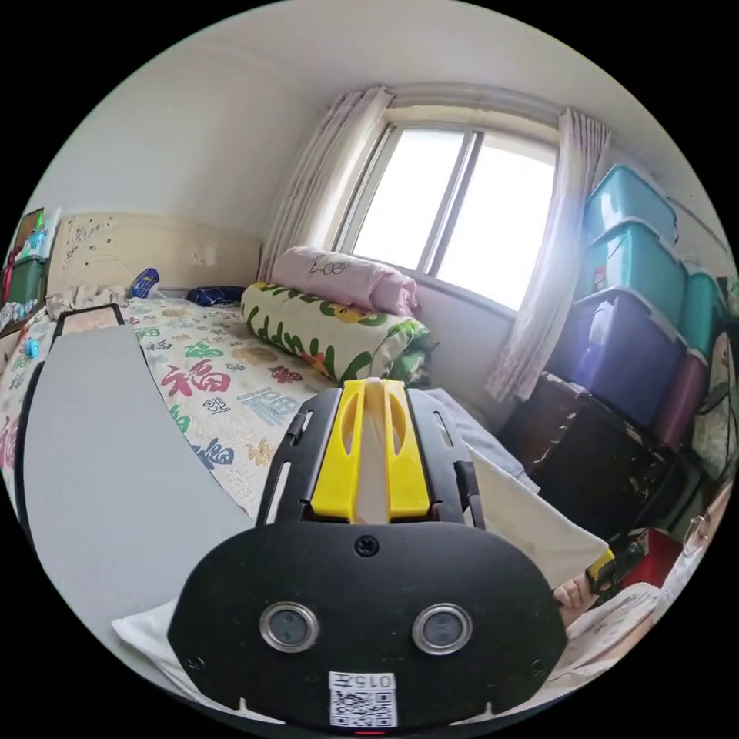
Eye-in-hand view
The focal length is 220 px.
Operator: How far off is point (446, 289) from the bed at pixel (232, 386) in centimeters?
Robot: approximately 171 cm
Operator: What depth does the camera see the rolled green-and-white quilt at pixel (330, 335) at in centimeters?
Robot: approximately 121 cm
